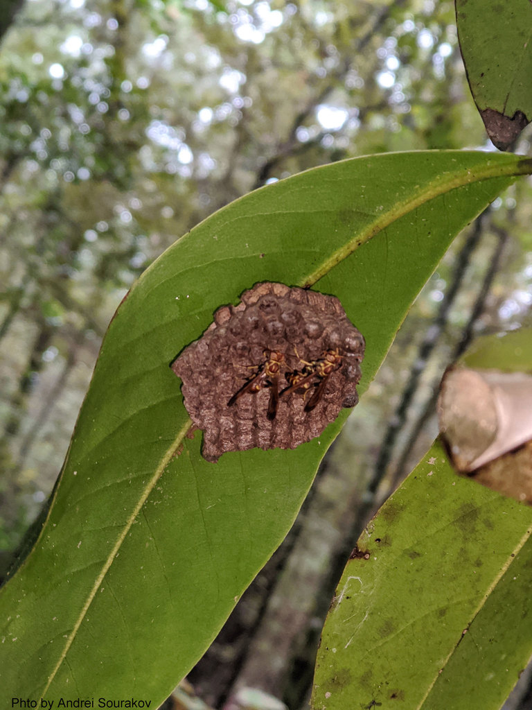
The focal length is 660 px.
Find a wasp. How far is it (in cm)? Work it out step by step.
Pixel: (264, 381)
Edge pixels: (231, 406), (278, 351)
Span in the image = sqrt((278 - 231)**2 + (406 - 351)**2) = 72 px
Actual span ~ 1.8 cm
Distance = focal length * actual span / span in the image = 660 * 1.8 / 72 = 16.5 cm
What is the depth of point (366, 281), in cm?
16.4
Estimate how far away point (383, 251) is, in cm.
16.2
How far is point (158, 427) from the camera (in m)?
0.159
